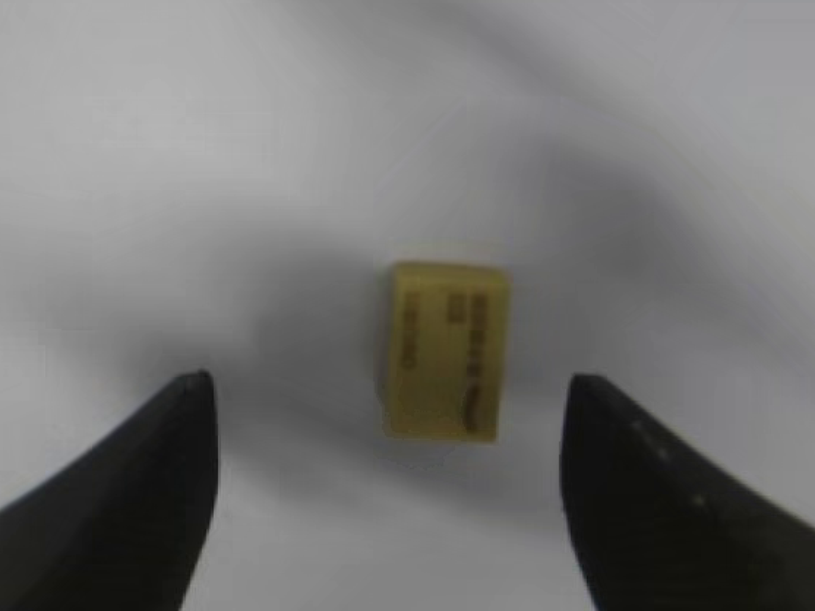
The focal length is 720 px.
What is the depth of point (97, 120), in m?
0.133
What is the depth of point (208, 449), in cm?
11.3
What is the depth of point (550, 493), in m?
0.153
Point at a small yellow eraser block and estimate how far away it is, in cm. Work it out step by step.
Position in the image: (449, 307)
Edge pixels: (441, 438), (452, 265)
Apparent span = √((452 − 441)² + (438 − 265)²) = 173 px
Real span ≈ 3.4 cm
Depth = focal length × real span ÷ apparent span = 720 × 3.4 ÷ 173 = 14.2 cm
